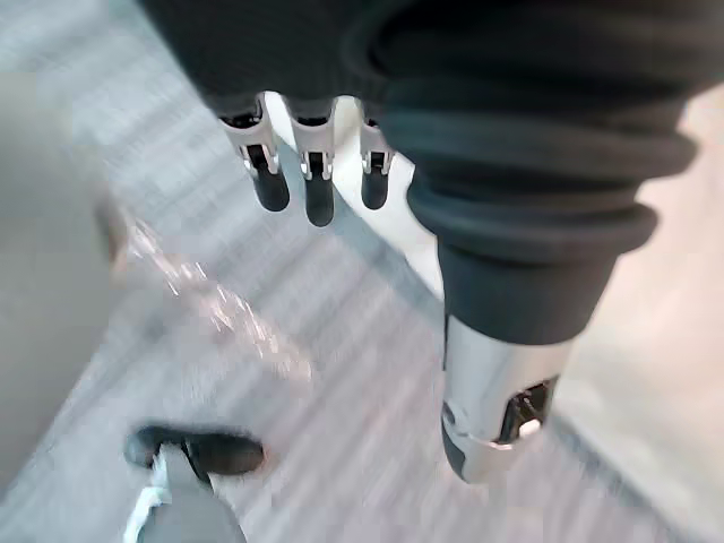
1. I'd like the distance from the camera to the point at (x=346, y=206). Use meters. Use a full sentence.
The depth of the point at (x=346, y=206) is 0.633 m.
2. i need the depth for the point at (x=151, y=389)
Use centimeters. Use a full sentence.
The camera is separated from the point at (x=151, y=389) by 49.1 cm.
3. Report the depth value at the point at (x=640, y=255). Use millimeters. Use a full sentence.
The distance from the camera to the point at (x=640, y=255) is 324 mm.
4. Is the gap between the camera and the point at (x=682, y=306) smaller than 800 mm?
Yes.
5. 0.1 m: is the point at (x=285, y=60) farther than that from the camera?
No.
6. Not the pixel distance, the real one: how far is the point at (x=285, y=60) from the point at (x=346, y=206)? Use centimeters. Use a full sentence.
The Euclidean distance from the point at (x=285, y=60) to the point at (x=346, y=206) measures 58.2 cm.
